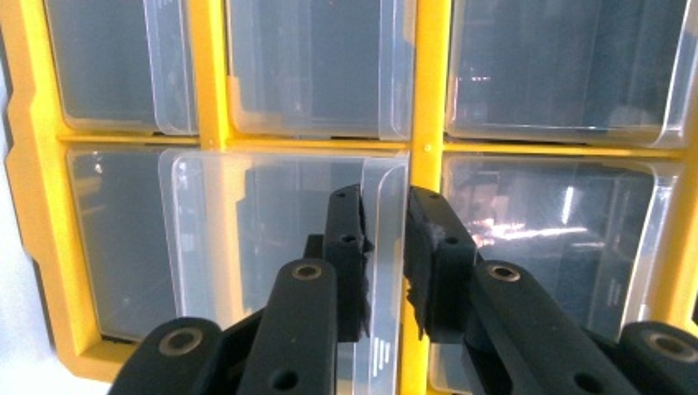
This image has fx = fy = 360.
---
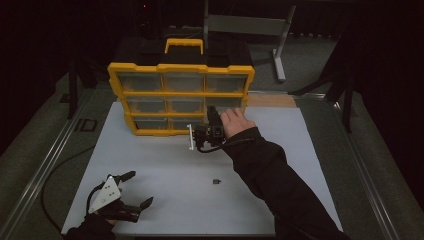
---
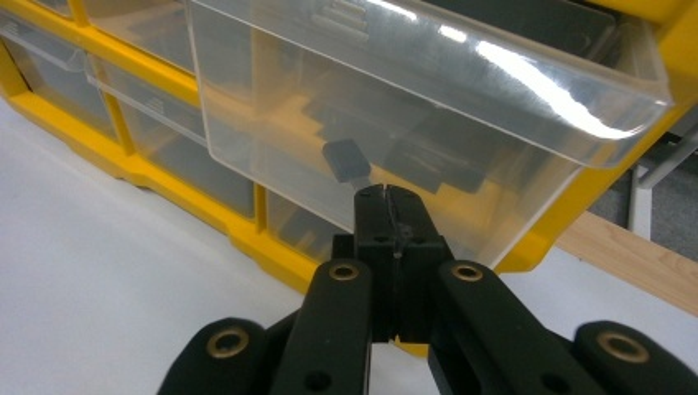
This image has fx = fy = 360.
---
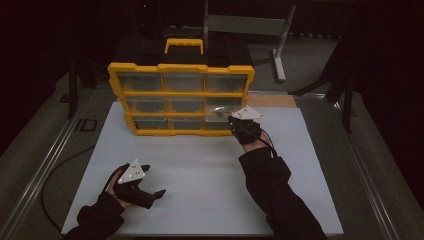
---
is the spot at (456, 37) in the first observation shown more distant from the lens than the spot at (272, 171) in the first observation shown Nope.
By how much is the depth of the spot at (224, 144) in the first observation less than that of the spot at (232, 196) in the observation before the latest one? 71 mm.
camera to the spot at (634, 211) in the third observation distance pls 1347 mm.
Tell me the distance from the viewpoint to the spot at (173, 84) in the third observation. 183 mm.
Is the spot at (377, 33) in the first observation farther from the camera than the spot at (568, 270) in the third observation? Nope.
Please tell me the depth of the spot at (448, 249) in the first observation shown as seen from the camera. 75 mm.
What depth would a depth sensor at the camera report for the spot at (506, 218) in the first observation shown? 150 mm.
